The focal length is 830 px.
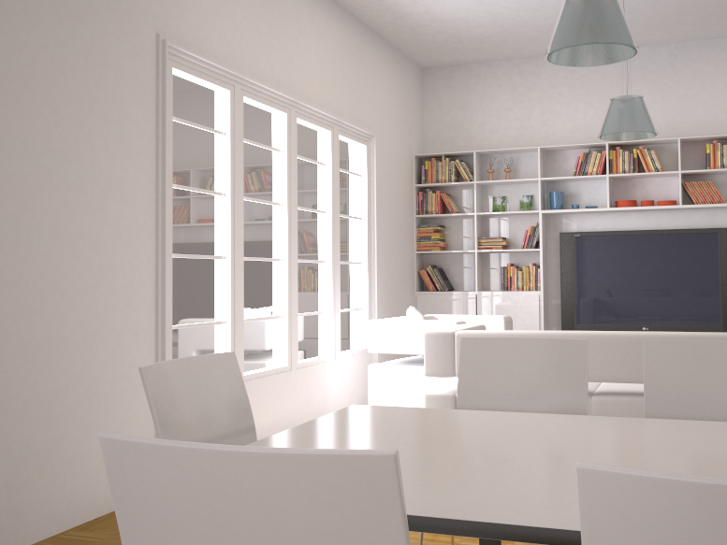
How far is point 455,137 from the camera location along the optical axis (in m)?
9.03

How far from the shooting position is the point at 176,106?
4843mm

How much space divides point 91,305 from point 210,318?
1.16m

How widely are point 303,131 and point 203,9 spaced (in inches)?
61.9

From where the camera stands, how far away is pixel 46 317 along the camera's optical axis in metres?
3.81

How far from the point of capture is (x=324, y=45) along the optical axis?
6683 mm

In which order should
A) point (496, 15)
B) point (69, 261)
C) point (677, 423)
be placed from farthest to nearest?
1. point (496, 15)
2. point (69, 261)
3. point (677, 423)

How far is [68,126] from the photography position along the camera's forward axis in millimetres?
3942

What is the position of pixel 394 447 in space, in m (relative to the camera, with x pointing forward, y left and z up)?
(2.12, -0.08, -0.44)

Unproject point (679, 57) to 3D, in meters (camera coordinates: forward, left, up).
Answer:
(8.17, -3.17, 2.16)

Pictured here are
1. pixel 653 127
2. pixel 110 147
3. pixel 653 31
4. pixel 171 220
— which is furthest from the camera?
pixel 653 31

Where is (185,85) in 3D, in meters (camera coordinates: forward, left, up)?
(4.93, 1.06, 1.12)

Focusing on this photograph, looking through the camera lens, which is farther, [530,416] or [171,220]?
[171,220]

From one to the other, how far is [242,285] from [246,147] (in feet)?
3.10

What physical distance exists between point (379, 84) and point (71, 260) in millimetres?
4543

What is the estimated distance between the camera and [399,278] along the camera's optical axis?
8.35 metres

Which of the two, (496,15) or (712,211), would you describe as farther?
(712,211)

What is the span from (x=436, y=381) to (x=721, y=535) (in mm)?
5224

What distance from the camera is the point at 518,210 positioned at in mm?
8675

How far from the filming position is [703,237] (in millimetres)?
7935

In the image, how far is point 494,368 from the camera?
3.08m

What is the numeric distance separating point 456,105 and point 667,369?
6543mm

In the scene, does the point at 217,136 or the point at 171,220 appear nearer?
the point at 171,220
